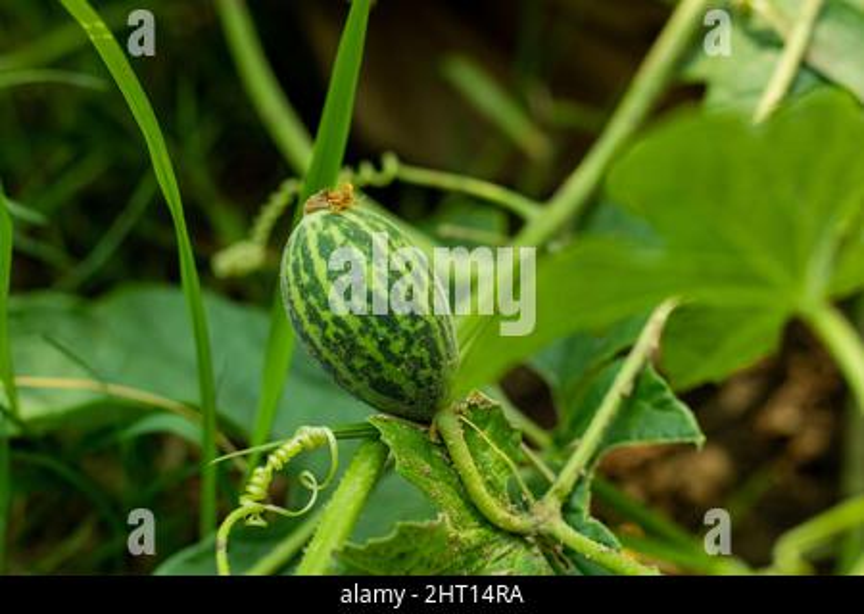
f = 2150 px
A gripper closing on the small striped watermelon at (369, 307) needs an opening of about 3.1 cm.
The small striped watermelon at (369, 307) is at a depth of 45.4 cm.
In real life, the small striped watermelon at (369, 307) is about 5.3 cm long.
